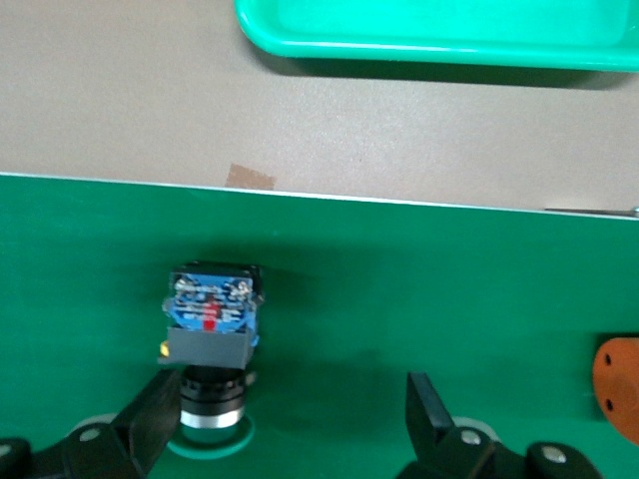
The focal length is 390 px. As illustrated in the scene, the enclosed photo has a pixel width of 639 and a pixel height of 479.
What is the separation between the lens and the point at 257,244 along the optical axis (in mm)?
176

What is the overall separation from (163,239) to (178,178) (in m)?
0.079

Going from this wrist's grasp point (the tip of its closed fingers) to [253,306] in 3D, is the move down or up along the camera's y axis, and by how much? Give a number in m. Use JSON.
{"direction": "up", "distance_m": 0.033}

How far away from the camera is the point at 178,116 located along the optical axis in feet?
0.776

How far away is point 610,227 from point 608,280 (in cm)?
2.6

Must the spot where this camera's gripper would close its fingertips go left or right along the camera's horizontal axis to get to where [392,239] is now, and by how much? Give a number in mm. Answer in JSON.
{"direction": "right", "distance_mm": 43}

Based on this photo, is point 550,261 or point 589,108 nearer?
point 550,261

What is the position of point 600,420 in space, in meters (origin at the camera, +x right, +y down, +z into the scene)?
(0.138, 0.089, 0.189)

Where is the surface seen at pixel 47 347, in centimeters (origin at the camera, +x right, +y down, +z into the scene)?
(-13.0, 5.0, 18.0)

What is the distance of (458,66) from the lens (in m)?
0.234

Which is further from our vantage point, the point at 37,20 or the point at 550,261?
the point at 37,20

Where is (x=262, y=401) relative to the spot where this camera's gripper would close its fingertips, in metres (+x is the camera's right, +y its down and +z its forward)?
(-0.018, 0.017, 0.021)

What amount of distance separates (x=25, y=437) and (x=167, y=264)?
0.365ft

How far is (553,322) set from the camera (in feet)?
0.600

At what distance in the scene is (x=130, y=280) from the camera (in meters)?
0.177

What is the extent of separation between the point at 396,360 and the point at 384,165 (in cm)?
11.9

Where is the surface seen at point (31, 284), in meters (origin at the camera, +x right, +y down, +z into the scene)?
(-0.134, 0.020, 0.177)

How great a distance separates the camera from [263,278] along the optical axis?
177mm

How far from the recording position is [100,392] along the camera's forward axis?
18.3cm

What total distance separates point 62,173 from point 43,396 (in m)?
0.134

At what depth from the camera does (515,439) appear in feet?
0.621

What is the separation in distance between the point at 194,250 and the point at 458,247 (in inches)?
4.77

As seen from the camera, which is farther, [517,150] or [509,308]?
[517,150]

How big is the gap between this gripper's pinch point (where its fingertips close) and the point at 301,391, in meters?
0.024

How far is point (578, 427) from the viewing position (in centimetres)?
18.9
